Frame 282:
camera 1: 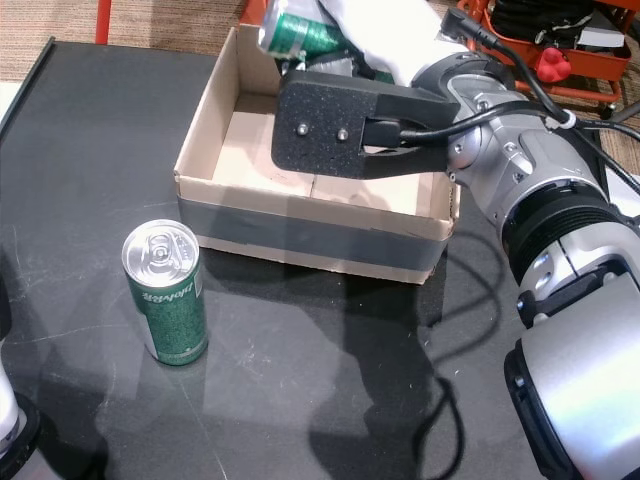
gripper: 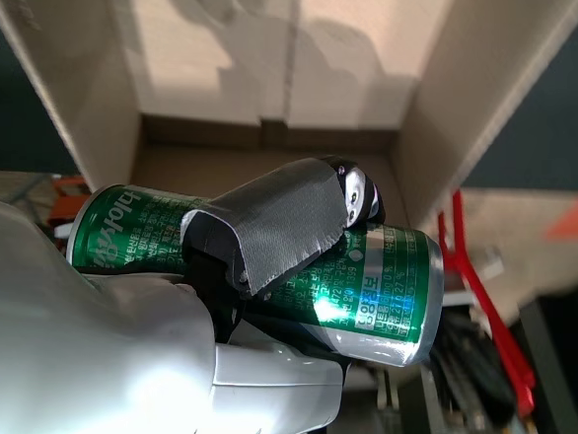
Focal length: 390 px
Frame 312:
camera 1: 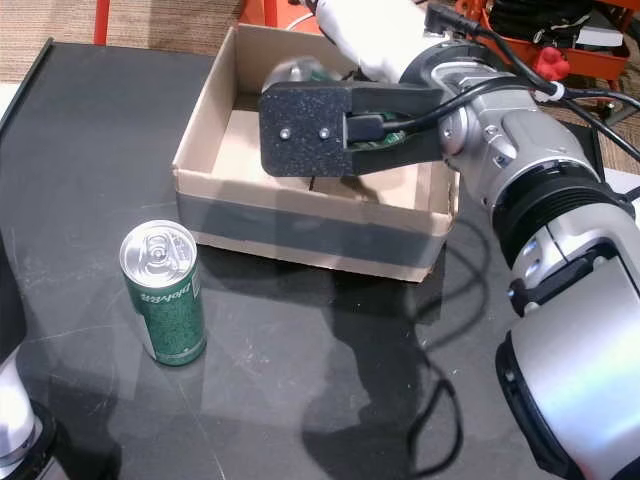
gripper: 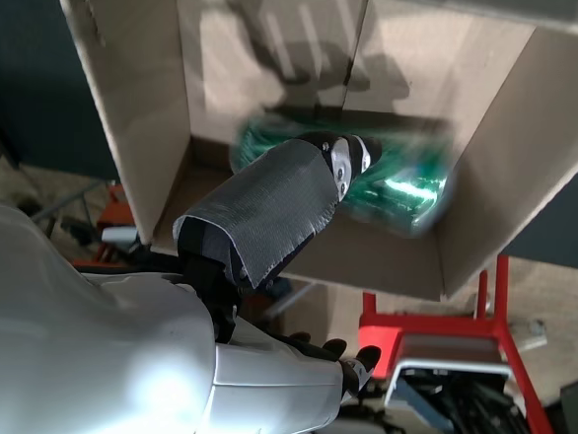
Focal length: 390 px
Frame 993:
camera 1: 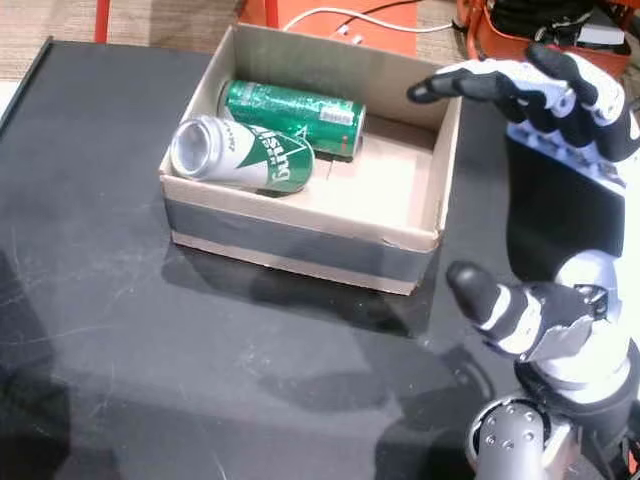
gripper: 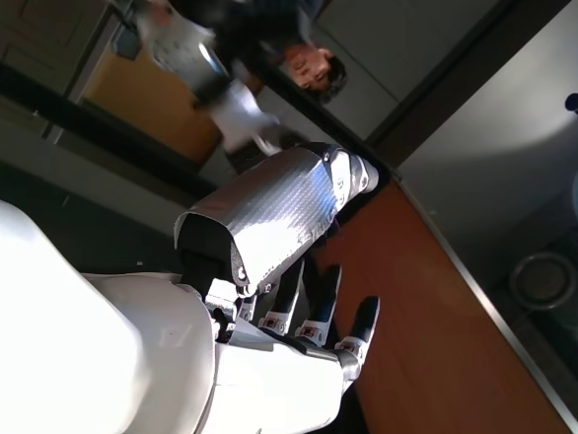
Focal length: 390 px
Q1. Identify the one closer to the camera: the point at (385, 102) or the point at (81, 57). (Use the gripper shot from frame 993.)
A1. point at (81, 57)

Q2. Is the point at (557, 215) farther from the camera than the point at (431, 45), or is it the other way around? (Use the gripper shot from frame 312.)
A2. point at (557, 215)

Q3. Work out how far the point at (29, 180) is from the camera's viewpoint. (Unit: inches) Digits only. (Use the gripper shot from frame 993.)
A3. 89

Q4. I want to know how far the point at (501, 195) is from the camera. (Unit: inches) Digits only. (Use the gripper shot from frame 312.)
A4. 9

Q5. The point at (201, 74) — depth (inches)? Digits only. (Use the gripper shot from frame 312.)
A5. 11

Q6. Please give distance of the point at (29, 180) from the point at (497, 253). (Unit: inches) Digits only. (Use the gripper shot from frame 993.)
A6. 126

